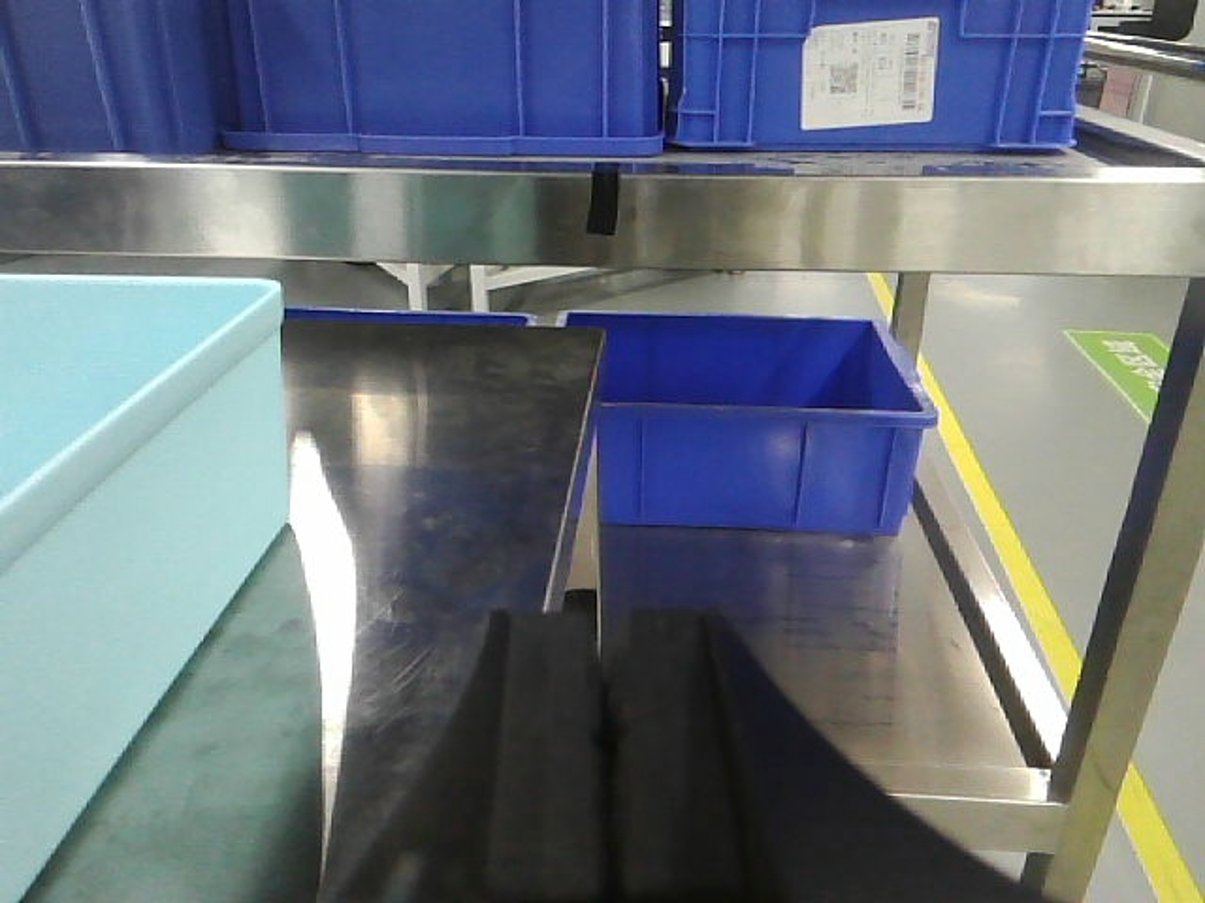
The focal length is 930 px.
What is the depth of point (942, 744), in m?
0.83
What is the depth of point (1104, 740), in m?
0.71
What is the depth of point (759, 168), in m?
0.56
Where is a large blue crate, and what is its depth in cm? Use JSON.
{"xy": [379, 76], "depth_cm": 71.0}
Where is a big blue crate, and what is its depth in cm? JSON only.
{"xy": [1006, 64], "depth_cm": 69.4}
